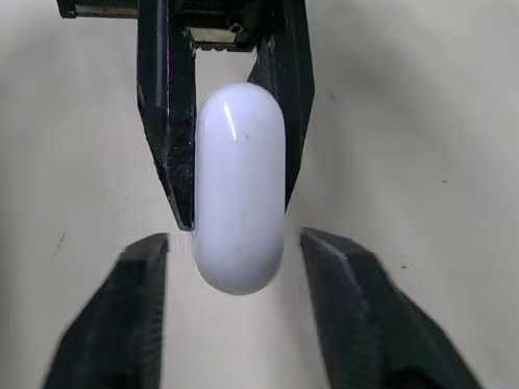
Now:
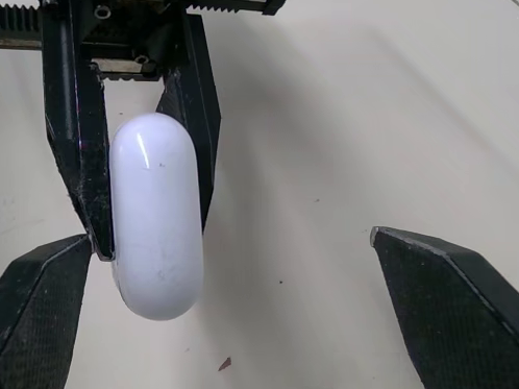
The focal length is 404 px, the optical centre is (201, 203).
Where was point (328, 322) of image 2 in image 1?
[460, 313]
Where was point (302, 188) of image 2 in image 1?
[425, 169]
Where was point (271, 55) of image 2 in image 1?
[385, 31]
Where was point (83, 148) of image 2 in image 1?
moved
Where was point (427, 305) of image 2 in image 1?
on the gripper
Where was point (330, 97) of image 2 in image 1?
[454, 72]
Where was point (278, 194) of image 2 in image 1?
[398, 175]
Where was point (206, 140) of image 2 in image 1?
moved
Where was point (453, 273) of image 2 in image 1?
on the gripper
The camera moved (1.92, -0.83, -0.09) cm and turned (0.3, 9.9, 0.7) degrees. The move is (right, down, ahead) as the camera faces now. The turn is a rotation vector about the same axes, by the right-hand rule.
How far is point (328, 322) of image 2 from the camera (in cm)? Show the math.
Same point in image 1: (460, 313)
Lens distortion: too large to triangulate
Depth by eye ≈ 17.0 cm
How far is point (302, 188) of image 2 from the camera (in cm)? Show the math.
Same point in image 1: (425, 169)
Lens distortion: small
With the camera's turn undone = (425, 169) rotated by (-0.3, -9.9, -0.7) degrees = (341, 171)
Disparity in x = 341 - 302 = 39 px
Pixels from centre = 341 - 201 = 140 px
Depth = (focal length · move right - pixels from centre · move ahead) / disparity = (404 · 1.92 - 140 · (-0.09)) / 39 = (775.68 - (-12.6)) / 39 = 788.28 / 39 = 20.2 cm
